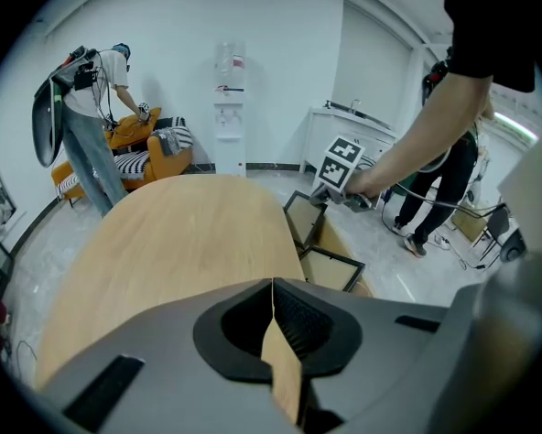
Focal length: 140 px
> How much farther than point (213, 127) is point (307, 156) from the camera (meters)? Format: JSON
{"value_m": 0.6}
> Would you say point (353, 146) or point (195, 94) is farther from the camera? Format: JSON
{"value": "point (195, 94)"}
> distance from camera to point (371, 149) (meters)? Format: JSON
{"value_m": 1.2}
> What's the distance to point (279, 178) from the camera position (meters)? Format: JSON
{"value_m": 1.6}
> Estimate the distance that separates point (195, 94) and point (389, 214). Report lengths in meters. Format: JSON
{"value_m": 2.4}
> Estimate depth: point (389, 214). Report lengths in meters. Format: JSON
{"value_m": 1.2}
